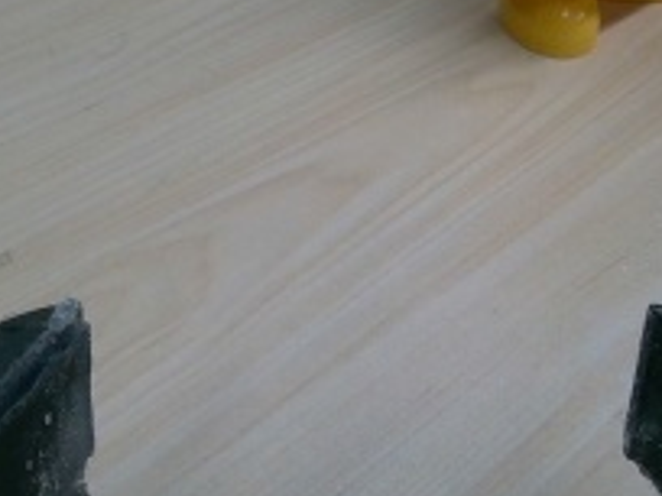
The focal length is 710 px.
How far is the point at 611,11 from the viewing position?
0.304m

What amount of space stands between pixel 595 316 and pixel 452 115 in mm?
97

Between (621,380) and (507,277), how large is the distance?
43mm

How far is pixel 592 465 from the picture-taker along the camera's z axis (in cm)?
16.7

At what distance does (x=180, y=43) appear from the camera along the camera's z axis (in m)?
0.306

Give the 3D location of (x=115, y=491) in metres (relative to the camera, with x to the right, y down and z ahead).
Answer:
(-0.053, 0.060, 0.166)

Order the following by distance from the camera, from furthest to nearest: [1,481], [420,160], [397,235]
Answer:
[420,160]
[397,235]
[1,481]

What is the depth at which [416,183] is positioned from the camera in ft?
0.778

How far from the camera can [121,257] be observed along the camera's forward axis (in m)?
0.220

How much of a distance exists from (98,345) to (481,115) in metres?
0.156

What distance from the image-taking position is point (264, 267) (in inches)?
8.45

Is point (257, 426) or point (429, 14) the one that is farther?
point (429, 14)

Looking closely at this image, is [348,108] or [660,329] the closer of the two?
[660,329]

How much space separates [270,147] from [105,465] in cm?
12.8

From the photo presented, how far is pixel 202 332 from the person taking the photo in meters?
0.199

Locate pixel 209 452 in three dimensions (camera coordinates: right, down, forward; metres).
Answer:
(-0.031, 0.051, 0.173)

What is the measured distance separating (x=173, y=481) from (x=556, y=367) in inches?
4.03

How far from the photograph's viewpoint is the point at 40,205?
0.783 ft

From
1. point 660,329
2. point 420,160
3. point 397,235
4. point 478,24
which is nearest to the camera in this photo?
point 660,329

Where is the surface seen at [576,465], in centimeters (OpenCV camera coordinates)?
(5.8, 5.2, 16.7)

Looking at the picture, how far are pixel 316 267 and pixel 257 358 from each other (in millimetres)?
36

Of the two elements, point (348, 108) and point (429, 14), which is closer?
point (348, 108)

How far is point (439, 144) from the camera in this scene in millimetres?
251
